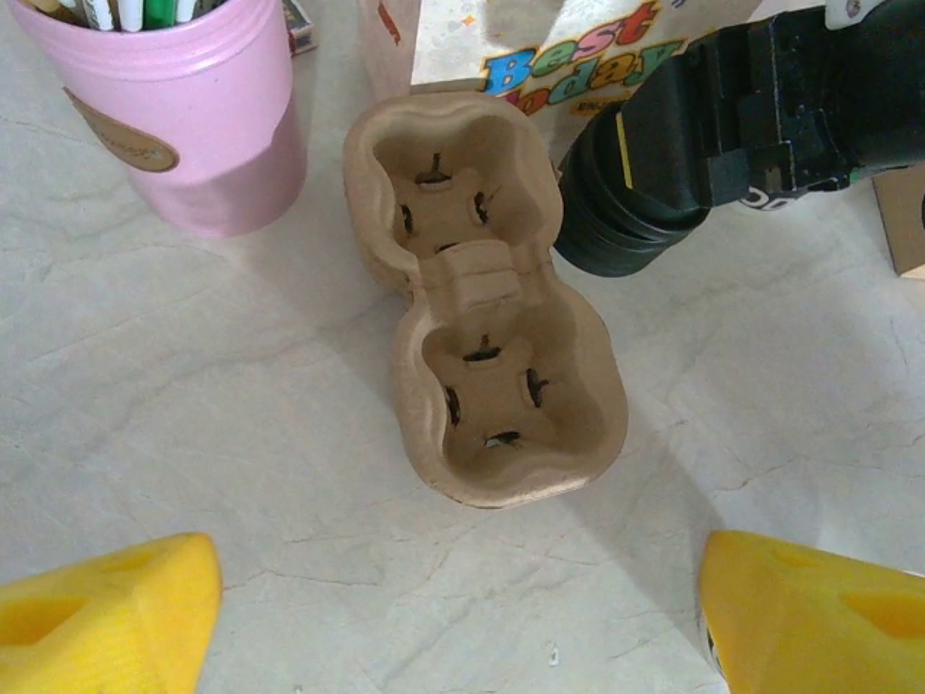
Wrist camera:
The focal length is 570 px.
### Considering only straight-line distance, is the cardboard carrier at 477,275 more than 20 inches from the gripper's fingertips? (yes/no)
no

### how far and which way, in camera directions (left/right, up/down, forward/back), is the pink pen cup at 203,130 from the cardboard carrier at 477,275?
left: 5.0 inches, up: 2.5 inches and back: 0.8 inches

